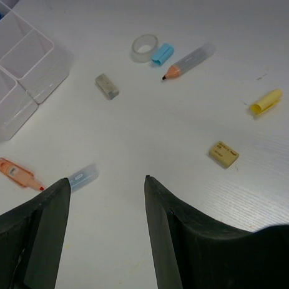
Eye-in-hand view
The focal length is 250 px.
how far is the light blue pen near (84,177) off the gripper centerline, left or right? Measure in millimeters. 41 mm left
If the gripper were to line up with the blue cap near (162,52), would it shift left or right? right
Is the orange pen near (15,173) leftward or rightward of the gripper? left
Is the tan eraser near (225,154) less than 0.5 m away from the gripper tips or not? yes
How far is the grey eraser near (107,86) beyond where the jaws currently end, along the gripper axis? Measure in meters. 0.287 m
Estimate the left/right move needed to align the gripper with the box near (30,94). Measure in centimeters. 14.7 cm left
